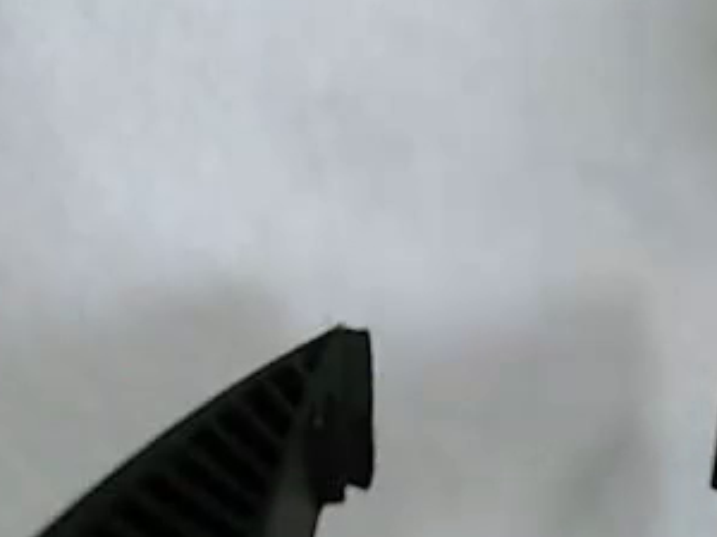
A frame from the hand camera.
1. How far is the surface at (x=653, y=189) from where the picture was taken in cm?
roughly 13.8 cm
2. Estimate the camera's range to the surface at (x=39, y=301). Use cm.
roughly 15.0 cm
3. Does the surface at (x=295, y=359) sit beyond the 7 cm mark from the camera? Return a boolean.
true
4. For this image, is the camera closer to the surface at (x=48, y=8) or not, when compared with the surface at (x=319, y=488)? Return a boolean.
false
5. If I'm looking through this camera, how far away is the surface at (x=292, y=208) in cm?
roughly 14.6 cm
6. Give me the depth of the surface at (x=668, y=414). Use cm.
roughly 13.6 cm
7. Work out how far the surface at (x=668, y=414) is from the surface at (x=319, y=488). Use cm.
roughly 4.7 cm
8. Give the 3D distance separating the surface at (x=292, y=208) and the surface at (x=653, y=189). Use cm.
roughly 4.8 cm
